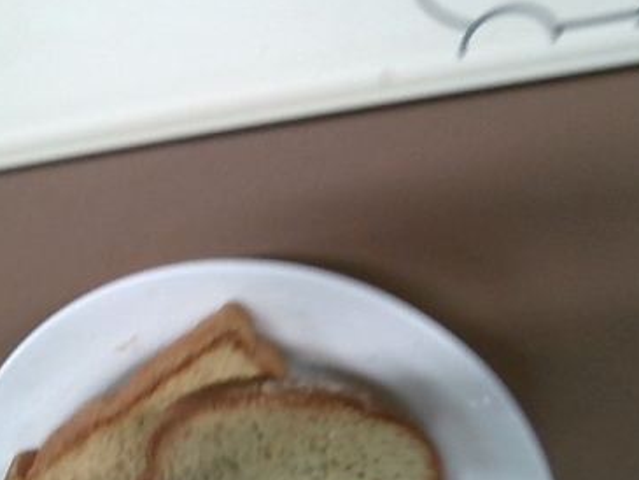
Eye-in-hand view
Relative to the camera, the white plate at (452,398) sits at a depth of 9 inches.
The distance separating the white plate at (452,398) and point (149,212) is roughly 5 inches.
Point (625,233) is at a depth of 10 inches.
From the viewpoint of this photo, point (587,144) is 10 inches away.
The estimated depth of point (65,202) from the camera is 10 inches.
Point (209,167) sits 10 inches from the camera.
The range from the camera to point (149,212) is 10 inches.
